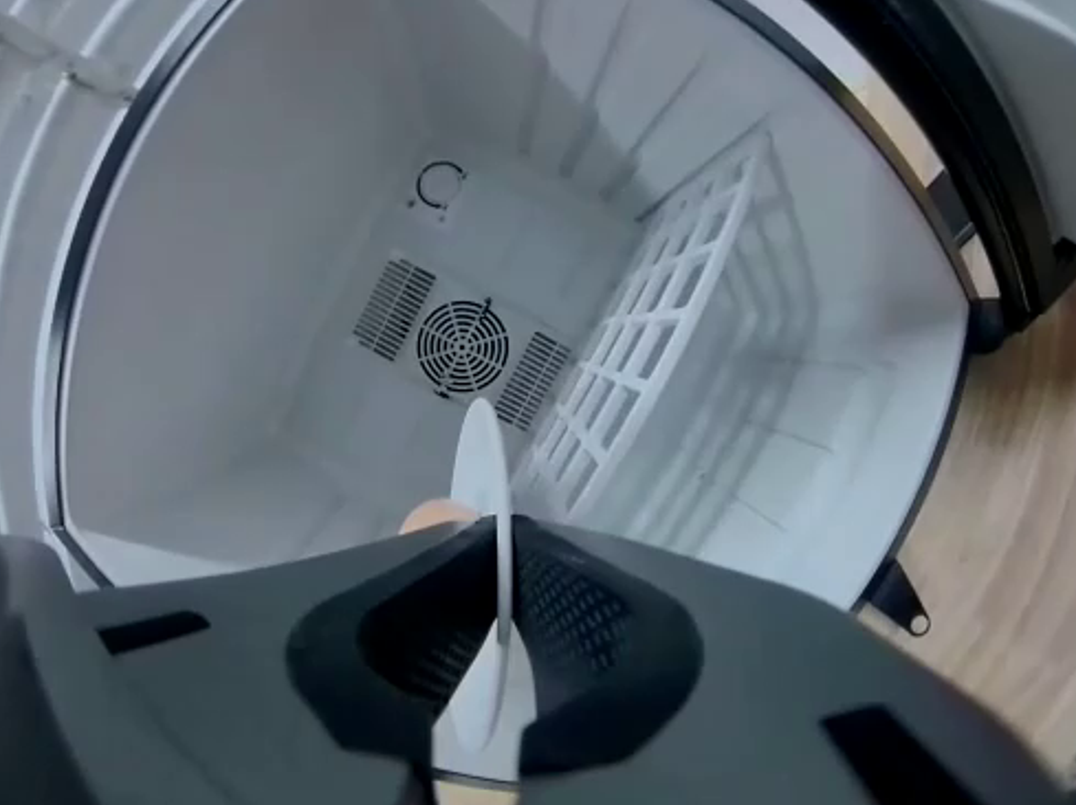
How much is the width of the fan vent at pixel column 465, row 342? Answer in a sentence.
The fan vent at pixel column 465, row 342 is approximately 8.3 centimetres in width.
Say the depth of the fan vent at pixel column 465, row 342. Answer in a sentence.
Along the camera's viewing axis, the fan vent at pixel column 465, row 342 is 29.0 centimetres out.
